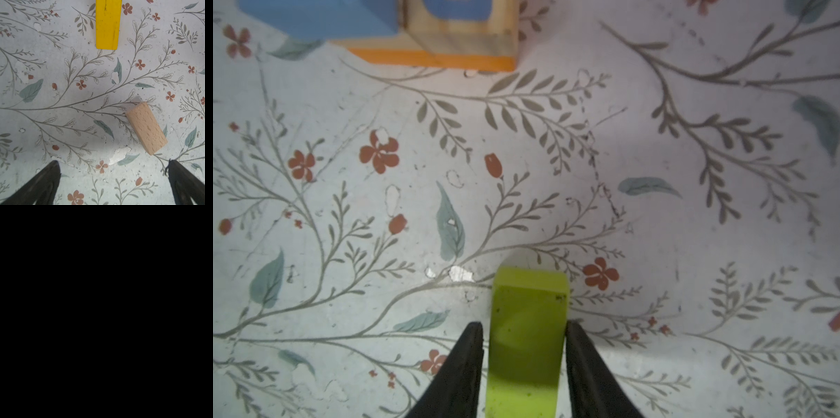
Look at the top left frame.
How far into the scene is the yellow block located at (107, 25), counting from the camera? In inches, please. Digits only. -> 5.6
Say the move that gets the fingers lined up with the yellow block located at (107, 25). In inches, please. -> left 0.3 / up 4.0
Relative to my fingertips, how far to the side is the tan block located at (146, 127)? In inches, please. -> right 1.6
With 1 inch more along my pointing direction, would I still be short of the tan block located at (146, 127)? Write 1 for yes and 0 for no. -> 1
